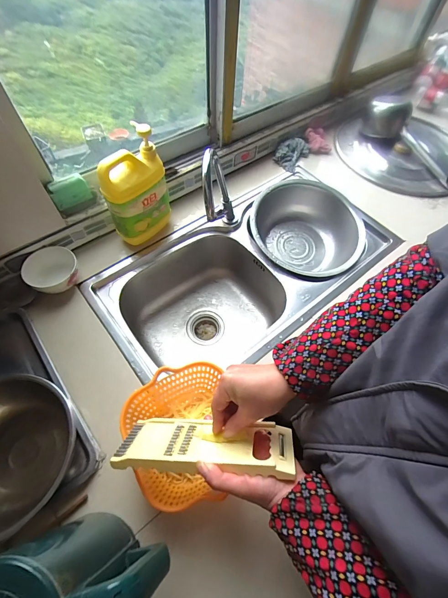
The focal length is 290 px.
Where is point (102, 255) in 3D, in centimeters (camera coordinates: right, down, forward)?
(-31.7, -11.3, 76.1)

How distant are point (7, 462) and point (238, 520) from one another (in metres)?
0.405

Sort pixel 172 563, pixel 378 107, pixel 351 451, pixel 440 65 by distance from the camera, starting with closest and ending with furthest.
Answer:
pixel 351 451 < pixel 172 563 < pixel 378 107 < pixel 440 65

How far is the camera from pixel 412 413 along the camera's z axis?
0.209 m

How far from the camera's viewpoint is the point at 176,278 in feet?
2.885

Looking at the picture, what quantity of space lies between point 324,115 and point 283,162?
30.6 centimetres

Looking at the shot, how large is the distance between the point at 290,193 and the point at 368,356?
2.254 ft

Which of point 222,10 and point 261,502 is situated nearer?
point 261,502

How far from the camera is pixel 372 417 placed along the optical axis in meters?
0.278

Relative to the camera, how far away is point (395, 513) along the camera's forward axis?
213 mm

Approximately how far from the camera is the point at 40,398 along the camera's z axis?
0.512m

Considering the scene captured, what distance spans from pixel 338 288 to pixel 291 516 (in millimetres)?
525

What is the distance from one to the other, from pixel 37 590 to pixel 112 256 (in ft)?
2.168

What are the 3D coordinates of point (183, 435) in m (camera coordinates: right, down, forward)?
(-0.059, 0.199, 0.426)

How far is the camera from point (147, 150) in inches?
24.43

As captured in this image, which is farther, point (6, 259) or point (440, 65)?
point (440, 65)

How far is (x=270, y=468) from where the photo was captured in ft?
1.164

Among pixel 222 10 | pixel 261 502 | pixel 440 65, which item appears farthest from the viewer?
pixel 440 65

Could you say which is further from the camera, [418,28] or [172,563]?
[418,28]

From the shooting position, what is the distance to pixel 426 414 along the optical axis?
0.649ft

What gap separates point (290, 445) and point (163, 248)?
1.837ft

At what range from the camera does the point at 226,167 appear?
0.887m

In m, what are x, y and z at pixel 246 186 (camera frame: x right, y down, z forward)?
(0.072, -0.357, 0.928)
